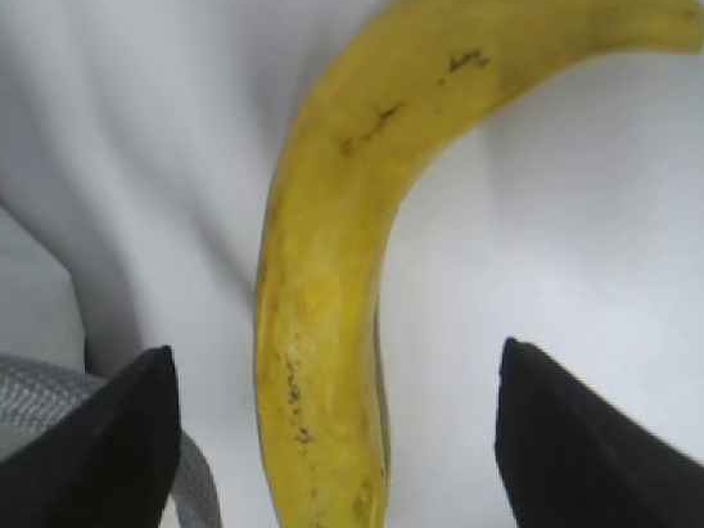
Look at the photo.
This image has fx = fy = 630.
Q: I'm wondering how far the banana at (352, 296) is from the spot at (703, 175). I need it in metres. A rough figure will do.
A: 0.09 m
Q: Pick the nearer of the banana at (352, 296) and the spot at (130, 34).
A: the banana at (352, 296)
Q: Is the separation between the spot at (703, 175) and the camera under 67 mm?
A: no
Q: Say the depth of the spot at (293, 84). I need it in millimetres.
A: 183 mm
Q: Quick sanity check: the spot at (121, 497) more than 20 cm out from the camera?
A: no
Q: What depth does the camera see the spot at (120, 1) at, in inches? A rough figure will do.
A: 8 in
